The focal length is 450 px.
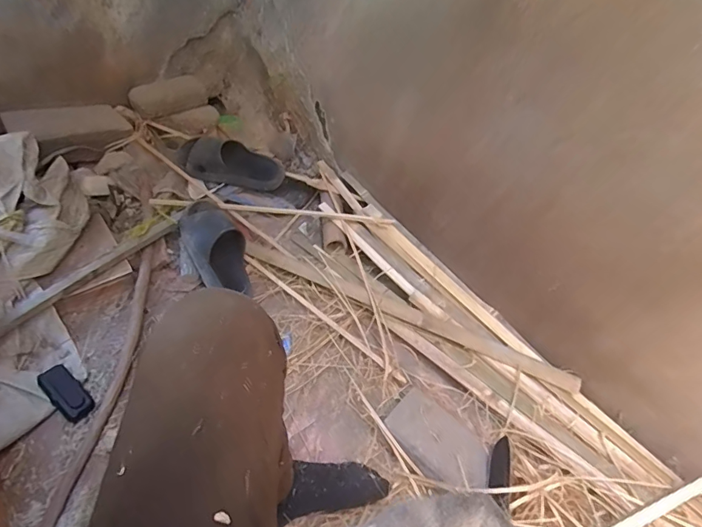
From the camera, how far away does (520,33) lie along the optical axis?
27.86 inches

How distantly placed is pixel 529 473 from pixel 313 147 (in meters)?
0.92

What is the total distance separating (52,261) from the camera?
0.84m

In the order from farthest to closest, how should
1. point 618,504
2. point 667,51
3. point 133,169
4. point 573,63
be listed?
point 133,169 > point 618,504 > point 573,63 > point 667,51

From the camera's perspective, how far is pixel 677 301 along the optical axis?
72.2 centimetres

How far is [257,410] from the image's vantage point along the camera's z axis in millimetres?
377

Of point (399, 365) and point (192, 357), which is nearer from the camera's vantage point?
point (192, 357)

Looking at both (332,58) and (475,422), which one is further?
(332,58)

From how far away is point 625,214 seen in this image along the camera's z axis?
28.31 inches

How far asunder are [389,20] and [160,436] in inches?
33.21

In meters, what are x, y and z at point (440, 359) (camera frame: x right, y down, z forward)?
(0.173, 0.188, 0.914)

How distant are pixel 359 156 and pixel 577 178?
0.48 metres

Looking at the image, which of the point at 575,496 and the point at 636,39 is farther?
the point at 575,496

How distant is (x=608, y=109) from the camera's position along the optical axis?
0.67m

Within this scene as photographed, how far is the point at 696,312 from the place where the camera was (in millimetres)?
706

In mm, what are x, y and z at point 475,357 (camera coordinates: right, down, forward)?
(238, 182, 906)

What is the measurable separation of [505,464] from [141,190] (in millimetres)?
944

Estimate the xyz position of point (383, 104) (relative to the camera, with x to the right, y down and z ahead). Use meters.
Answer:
(0.066, -0.338, 0.972)

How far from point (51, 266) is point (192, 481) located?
2.343 ft

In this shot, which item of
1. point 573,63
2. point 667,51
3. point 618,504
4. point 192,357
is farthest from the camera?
point 618,504

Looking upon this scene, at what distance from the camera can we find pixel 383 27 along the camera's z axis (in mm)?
909

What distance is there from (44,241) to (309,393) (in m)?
0.59

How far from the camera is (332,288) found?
991 mm
